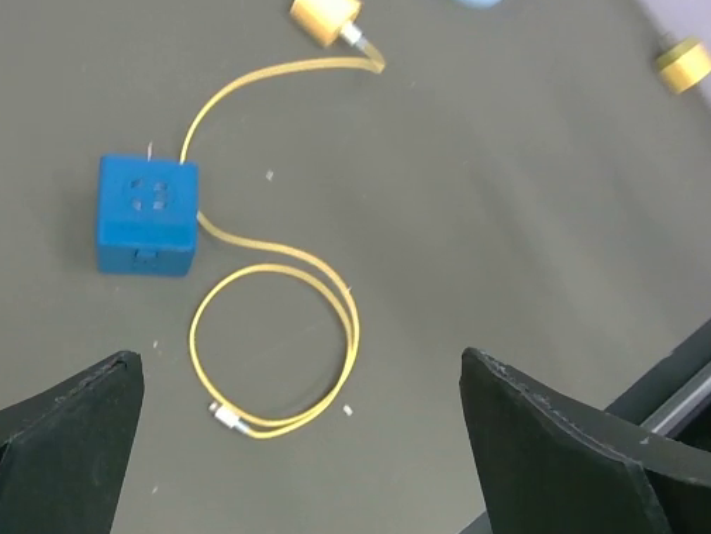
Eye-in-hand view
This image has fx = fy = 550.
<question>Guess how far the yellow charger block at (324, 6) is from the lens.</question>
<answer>It's about 45.2 cm away.</answer>
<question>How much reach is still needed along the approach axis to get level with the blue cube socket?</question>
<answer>The blue cube socket: 15.5 cm.</answer>
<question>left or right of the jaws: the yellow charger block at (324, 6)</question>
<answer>Right, that's it.</answer>
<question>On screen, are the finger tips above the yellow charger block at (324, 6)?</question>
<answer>No.</answer>
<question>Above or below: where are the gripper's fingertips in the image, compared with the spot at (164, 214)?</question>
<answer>The gripper's fingertips appear below the spot at (164, 214) in the image.</answer>
